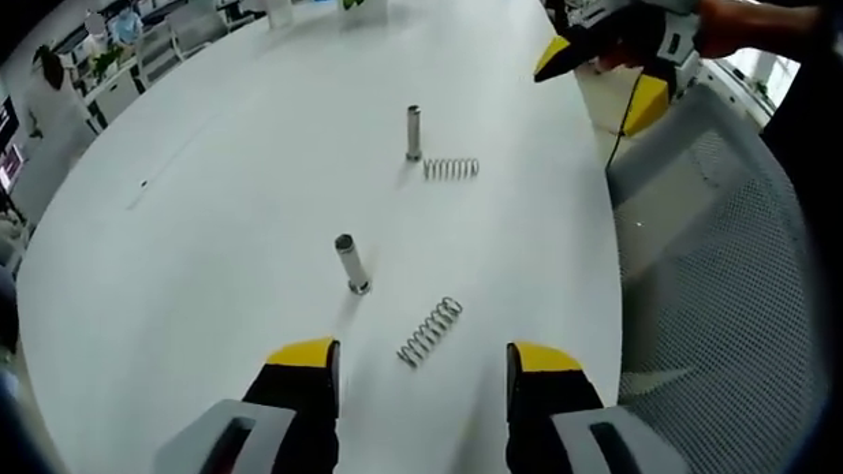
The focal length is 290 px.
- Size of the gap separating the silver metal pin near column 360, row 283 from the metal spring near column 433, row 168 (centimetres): 11.8
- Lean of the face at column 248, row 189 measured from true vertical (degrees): 90
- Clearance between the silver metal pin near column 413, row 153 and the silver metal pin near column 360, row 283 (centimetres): 13.3
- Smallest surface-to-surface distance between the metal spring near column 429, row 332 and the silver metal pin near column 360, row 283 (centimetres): 4.5
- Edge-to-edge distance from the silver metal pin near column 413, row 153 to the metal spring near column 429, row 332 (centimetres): 14.4
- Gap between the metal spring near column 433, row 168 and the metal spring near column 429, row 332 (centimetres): 12.0
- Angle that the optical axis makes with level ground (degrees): 56
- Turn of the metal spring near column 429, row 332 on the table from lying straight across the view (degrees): 50
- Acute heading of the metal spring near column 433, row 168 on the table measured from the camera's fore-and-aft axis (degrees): 89
